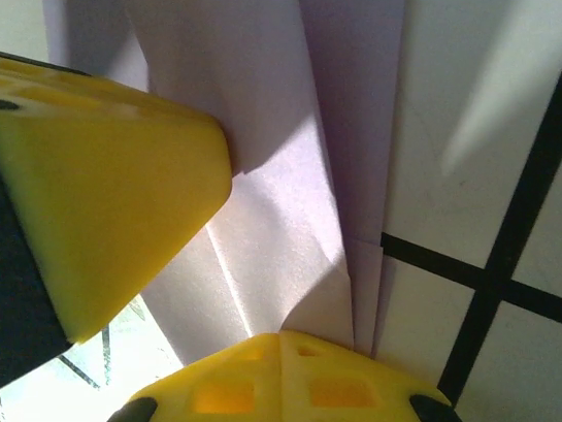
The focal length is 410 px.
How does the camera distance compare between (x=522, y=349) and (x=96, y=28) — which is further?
(x=96, y=28)

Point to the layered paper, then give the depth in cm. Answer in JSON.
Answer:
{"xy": [282, 221], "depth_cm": 8.2}

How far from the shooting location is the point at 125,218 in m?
0.060

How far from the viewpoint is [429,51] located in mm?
60

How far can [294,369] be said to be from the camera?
0.236 feet

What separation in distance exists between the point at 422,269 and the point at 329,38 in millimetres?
42

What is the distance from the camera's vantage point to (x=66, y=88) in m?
0.068

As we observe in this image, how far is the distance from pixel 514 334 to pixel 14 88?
8.7 cm

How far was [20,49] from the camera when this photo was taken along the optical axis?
0.379 feet

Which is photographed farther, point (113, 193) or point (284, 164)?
point (284, 164)

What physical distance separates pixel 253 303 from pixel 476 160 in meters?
0.057

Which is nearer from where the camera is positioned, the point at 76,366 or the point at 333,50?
the point at 333,50

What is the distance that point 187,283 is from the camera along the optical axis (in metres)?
0.107

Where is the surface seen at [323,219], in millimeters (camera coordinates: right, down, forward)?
(8, 2, 77)

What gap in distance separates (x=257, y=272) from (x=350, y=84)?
0.045m

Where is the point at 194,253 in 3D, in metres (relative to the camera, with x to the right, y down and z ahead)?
(-0.022, 0.011, 0.102)

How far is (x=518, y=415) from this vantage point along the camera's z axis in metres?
0.070

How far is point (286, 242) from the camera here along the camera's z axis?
0.273 ft
